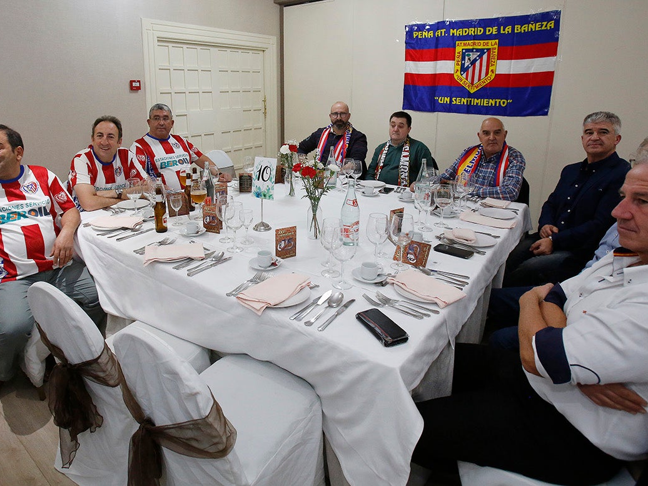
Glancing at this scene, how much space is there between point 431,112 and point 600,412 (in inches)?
166

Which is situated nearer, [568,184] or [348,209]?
[348,209]

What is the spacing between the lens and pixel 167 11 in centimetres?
448

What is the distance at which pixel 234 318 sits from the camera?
1595 millimetres

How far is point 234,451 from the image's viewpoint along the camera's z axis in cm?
109

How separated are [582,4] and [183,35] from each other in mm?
3824

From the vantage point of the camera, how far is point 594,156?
2.92m

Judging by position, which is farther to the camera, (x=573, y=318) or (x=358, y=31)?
(x=358, y=31)

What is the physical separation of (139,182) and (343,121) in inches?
90.2

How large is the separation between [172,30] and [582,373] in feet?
15.8

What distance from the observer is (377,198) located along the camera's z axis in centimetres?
303

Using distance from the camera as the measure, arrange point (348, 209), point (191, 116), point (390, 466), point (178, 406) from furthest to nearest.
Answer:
1. point (191, 116)
2. point (348, 209)
3. point (390, 466)
4. point (178, 406)

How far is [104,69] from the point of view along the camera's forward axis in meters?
4.07

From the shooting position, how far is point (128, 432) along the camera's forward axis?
1334 millimetres

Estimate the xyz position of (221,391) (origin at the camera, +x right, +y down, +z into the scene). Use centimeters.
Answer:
(-34, 49, 145)

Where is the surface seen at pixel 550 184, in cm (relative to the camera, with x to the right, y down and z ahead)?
(219, -56, 442)

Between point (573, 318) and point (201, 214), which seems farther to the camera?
point (201, 214)

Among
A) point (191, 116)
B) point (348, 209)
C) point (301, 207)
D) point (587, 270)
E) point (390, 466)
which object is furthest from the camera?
point (191, 116)

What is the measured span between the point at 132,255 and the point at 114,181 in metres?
1.30

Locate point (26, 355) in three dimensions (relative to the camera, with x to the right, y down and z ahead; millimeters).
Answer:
(-1483, 561, 2140)

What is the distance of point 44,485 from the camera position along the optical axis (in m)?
1.73

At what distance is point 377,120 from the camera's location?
211 inches

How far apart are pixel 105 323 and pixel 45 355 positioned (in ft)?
1.38
